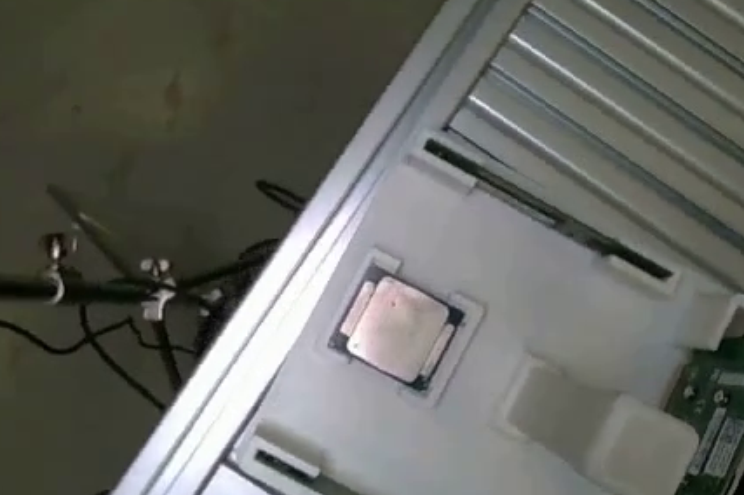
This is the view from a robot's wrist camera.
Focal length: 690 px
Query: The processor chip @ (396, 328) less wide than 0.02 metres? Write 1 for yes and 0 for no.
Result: 0
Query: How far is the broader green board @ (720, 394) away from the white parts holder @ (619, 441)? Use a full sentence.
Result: As the crow flies, the broader green board @ (720, 394) to the white parts holder @ (619, 441) is 0.126 metres.
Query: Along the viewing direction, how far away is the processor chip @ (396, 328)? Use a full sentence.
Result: In camera coordinates, the processor chip @ (396, 328) has a depth of 0.329 metres.
